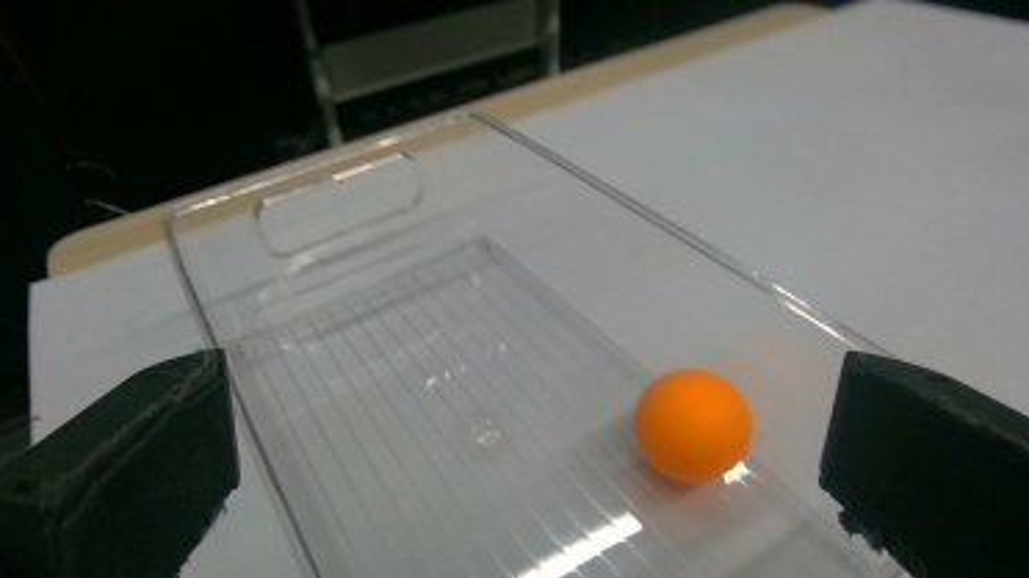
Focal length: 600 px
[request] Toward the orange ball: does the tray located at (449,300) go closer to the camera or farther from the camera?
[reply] closer
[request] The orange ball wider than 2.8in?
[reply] nope
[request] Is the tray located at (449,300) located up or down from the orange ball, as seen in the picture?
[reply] up
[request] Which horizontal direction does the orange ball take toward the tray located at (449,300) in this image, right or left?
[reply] left
